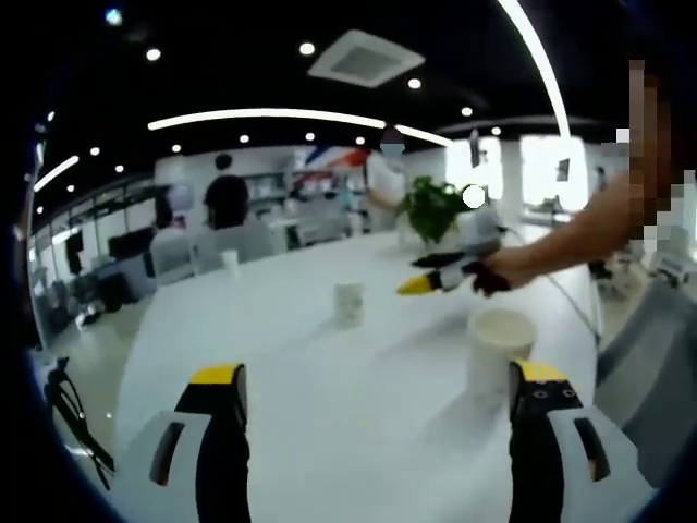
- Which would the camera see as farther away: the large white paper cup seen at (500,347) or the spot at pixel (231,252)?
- The spot at pixel (231,252).
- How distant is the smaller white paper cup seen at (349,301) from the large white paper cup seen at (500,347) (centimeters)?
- About 28.7 centimeters.
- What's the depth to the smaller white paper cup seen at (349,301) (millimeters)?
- About 414 millimeters.
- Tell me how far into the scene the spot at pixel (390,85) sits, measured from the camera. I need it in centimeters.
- About 289.3 centimeters.
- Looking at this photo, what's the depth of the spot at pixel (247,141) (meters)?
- About 4.044 meters.
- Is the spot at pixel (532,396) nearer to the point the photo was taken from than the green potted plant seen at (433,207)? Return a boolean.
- True
